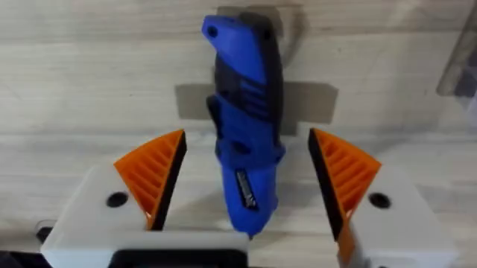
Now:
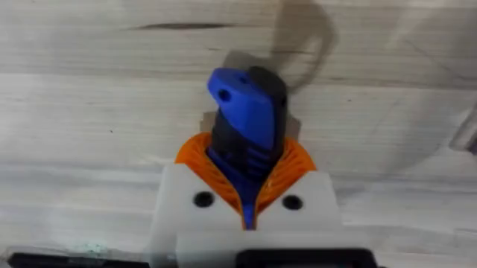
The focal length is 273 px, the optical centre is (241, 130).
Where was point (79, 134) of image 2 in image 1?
[104, 98]
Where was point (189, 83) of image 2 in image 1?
[197, 43]
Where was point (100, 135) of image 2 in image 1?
[122, 98]
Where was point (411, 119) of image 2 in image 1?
[398, 65]
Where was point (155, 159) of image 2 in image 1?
[170, 120]
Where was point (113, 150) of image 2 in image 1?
[133, 112]
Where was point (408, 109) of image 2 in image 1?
[394, 55]
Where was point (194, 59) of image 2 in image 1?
[200, 20]
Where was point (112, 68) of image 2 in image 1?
[132, 33]
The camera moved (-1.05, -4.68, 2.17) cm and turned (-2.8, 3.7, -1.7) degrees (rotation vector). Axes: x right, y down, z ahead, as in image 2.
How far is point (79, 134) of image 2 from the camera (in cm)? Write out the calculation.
Same point in image 1: (104, 98)
Lens distortion: small
With the camera's turn undone = (104, 98) rotated by (2.8, -3.7, 1.7) degrees = (81, 78)
Parallax in y = 78 - 134 = -56 px
Pixels from centre = 78 - 130 = -52 px
Depth = (focal length × move down - pixels from centre × move ahead) / parallax = (273 × (-4.68) - (-52) × 2.17) / (-56) = (-1277.64 - (-112.84)) / (-56) = -1164.8 / (-56) = 20.8 cm
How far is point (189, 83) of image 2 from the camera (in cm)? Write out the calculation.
Same point in image 1: (197, 43)
Lens distortion: small
With the camera's turn undone = (197, 43) rotated by (2.8, -3.7, 1.7) degrees = (181, 25)
Parallax in y = 25 - 83 = -58 px
Pixels from centre = 25 - 130 = -105 px
Depth = (focal length × move down - pixels from centre × move ahead) / parallax = (273 × (-4.68) - (-105) × 2.17) / (-58) = (-1277.64 - (-227.85)) / (-58) = -1049.79 / (-58) = 18.1 cm
